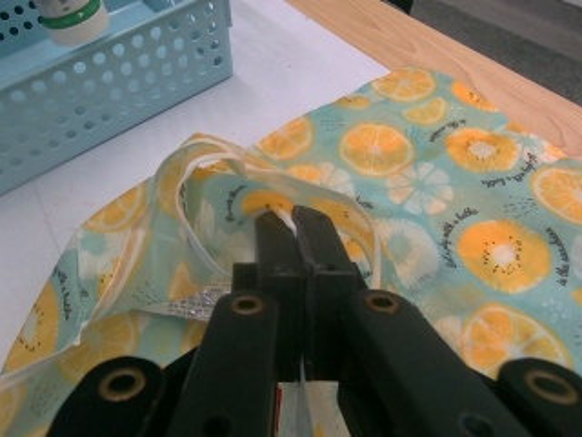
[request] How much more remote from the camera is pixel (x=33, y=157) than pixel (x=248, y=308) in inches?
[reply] Taking pixel (x=248, y=308) as the reference, pixel (x=33, y=157) is farther away by 8 in.
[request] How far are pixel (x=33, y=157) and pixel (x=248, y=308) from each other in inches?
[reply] The real-world distance between pixel (x=33, y=157) and pixel (x=248, y=308) is approximately 11 in.
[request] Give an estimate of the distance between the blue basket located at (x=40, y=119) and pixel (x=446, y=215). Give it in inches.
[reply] As the crow flies, the blue basket located at (x=40, y=119) to pixel (x=446, y=215) is 11 in.
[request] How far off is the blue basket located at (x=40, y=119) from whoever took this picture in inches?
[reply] Looking through the camera, the blue basket located at (x=40, y=119) is about 10 in away.
